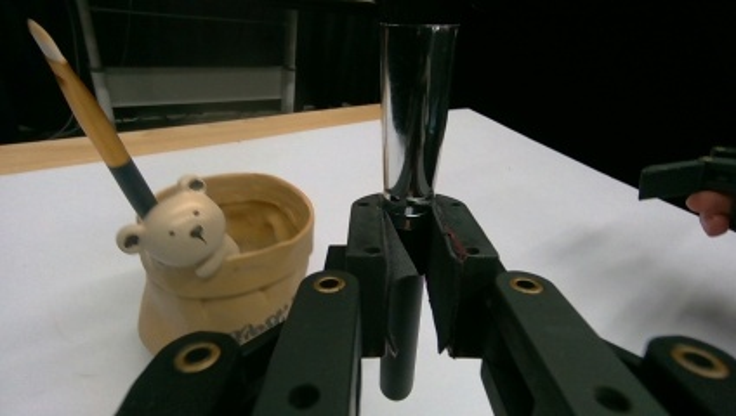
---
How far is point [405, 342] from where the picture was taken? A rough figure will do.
Looks like 9 cm.

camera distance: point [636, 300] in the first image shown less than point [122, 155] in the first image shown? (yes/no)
No.

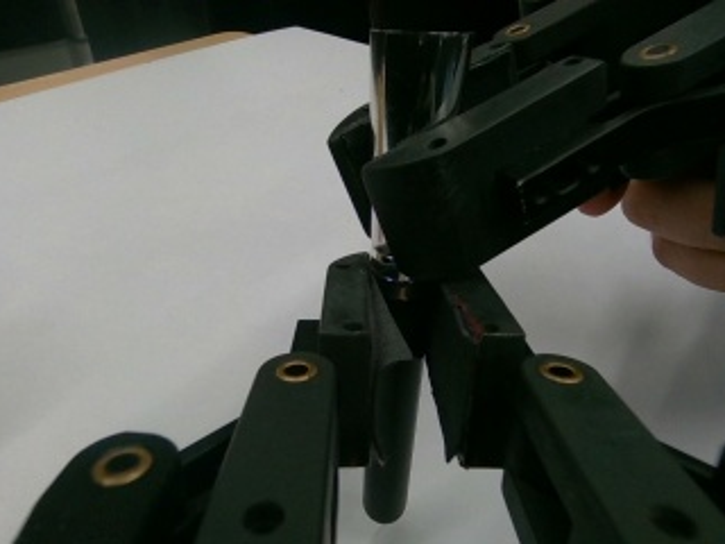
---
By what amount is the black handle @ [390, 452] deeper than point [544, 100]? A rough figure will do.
Something like 2 cm.

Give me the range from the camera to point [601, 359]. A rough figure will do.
Roughly 20 cm from the viewpoint.

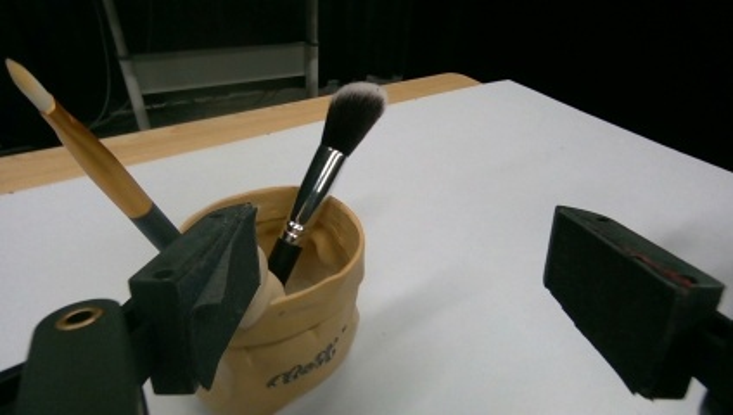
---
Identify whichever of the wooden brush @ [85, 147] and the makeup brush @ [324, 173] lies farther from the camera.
I'd go with the makeup brush.

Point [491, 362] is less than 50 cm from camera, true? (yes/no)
Yes.

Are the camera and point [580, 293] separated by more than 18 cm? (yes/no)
No.

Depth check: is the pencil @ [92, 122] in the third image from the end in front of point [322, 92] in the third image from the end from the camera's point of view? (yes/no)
Yes.

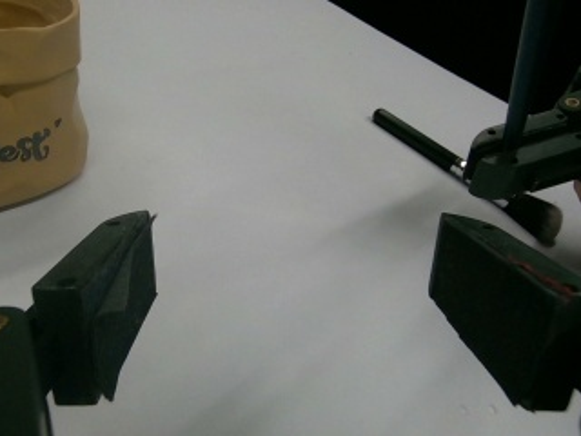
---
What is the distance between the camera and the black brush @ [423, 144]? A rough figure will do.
I'd say 31 cm.

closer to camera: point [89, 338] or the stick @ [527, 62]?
Point [89, 338] is in front.

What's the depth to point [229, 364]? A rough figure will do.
That's 15 cm.

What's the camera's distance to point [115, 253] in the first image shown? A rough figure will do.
Its depth is about 24 cm.

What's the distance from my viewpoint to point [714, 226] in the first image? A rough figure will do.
The camera is 26 cm from point [714, 226] in the first image.

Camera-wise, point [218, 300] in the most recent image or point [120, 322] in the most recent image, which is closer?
Point [120, 322] in the most recent image sits closer.

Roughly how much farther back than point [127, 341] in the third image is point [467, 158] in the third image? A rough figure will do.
32 cm more distance.

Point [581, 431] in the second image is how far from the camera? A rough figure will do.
Looks like 6 cm.

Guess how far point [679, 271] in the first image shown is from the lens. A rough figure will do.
It's about 34 cm away.

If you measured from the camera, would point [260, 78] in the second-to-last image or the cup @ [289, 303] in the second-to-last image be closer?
Should be the cup @ [289, 303] in the second-to-last image.

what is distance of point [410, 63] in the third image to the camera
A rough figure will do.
Roughly 145 cm from the viewpoint.

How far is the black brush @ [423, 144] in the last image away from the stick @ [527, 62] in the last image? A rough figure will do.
roughly 18 cm

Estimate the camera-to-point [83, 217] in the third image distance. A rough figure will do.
26 cm from the camera.

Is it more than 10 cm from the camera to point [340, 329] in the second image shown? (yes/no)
No.

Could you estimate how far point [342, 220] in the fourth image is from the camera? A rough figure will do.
It's roughly 23 cm from the lens.

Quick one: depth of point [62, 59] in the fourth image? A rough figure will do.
Approximately 14 cm.

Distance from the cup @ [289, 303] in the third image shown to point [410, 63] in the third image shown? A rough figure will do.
Close to 146 cm.

